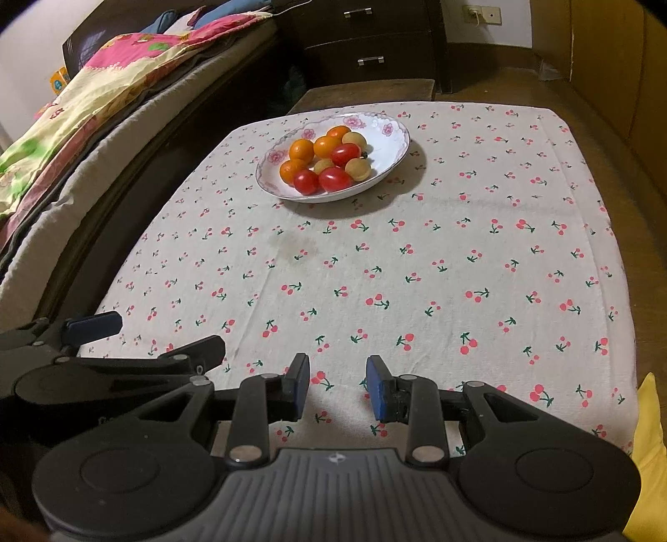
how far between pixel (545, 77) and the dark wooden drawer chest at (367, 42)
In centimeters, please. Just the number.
80.0
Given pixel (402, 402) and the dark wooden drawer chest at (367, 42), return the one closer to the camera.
pixel (402, 402)
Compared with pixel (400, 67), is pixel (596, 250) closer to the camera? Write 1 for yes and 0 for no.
1
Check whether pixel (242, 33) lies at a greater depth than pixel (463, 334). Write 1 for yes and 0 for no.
1
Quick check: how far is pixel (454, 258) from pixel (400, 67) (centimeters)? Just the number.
101.2
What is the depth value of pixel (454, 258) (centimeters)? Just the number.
25.6
